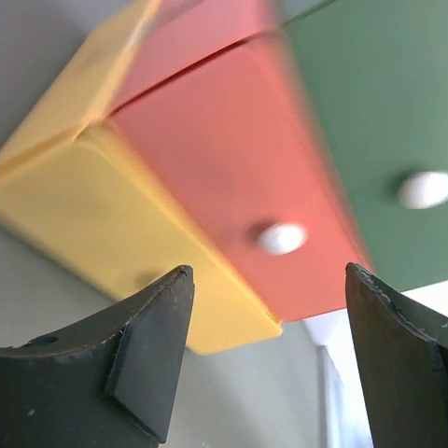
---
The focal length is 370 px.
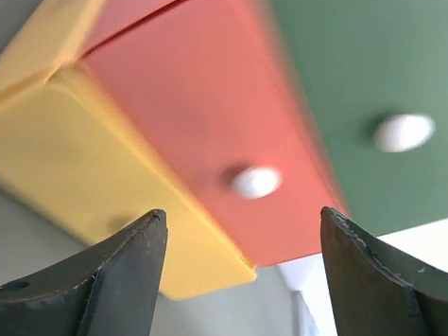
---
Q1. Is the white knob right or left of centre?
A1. right

